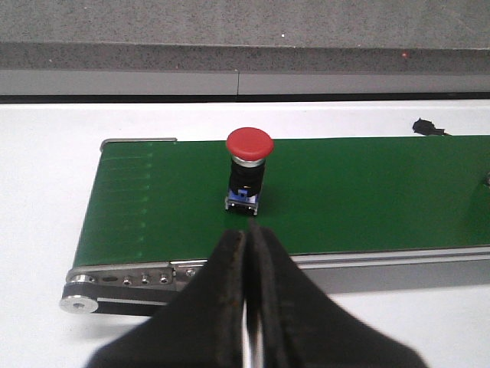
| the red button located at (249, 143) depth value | 30cm |
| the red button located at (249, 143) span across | 4cm |
